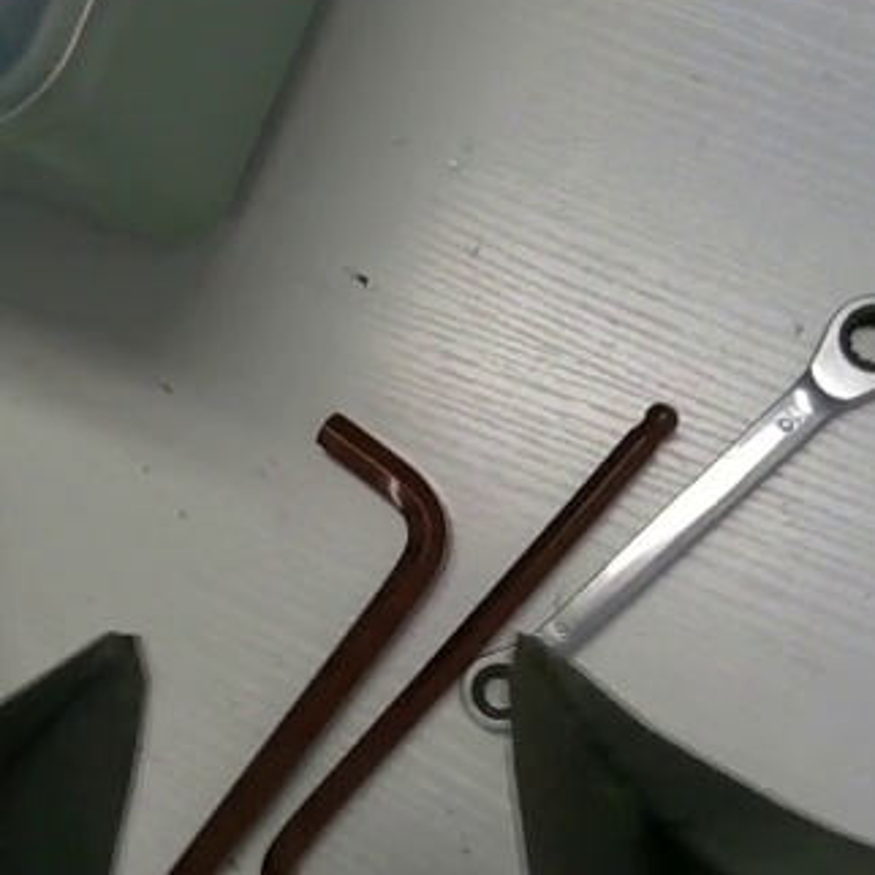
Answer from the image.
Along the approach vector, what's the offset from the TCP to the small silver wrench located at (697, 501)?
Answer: 3.4 inches
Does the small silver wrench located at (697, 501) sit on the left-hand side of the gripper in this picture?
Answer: No
